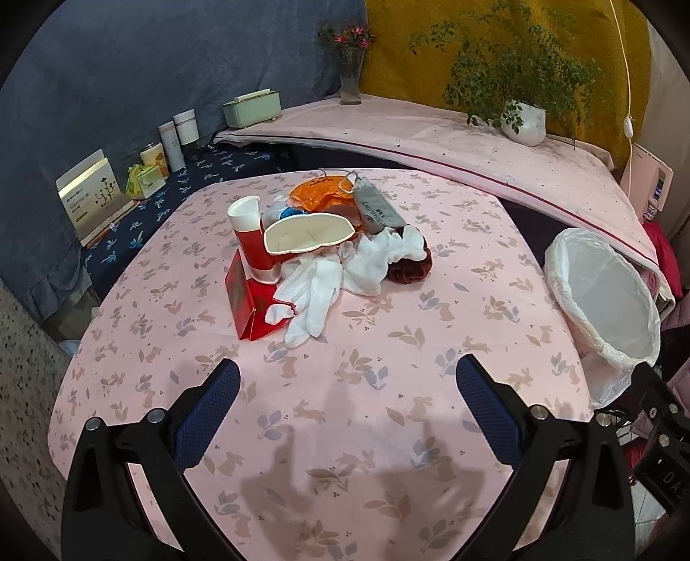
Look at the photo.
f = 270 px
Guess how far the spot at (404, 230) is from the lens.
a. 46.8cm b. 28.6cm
b
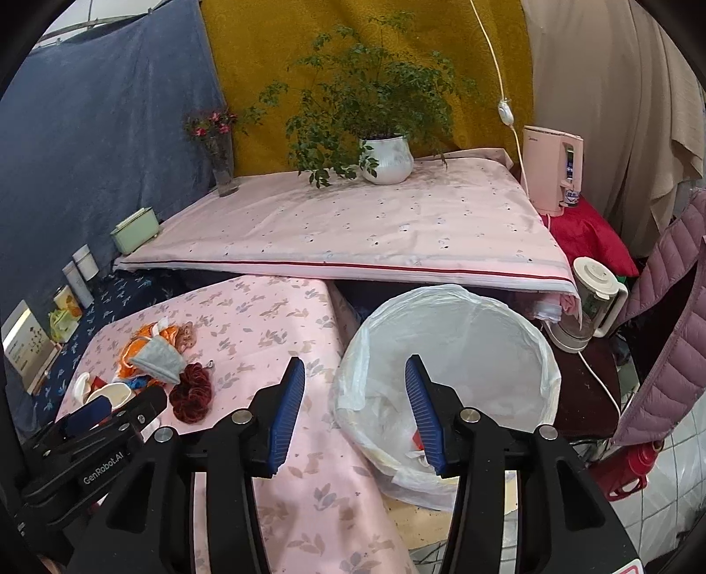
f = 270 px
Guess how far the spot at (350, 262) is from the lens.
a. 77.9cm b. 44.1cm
b
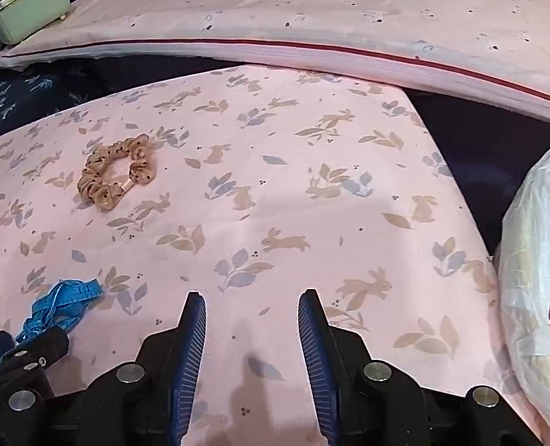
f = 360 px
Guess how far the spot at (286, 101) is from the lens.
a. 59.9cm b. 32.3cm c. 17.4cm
b
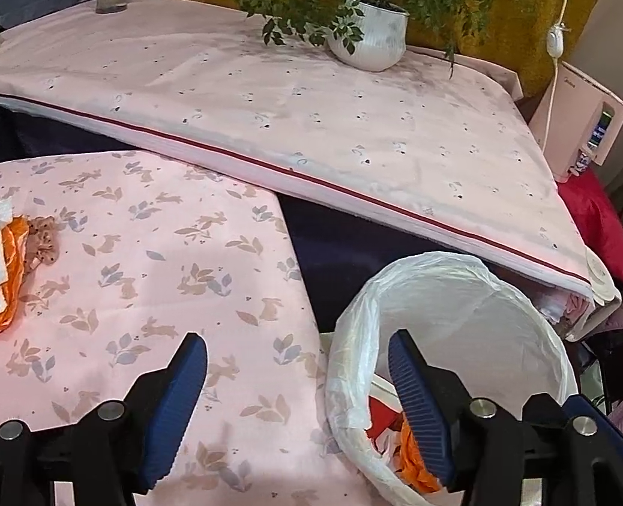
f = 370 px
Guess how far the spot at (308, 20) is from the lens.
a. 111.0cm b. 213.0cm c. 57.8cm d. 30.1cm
c
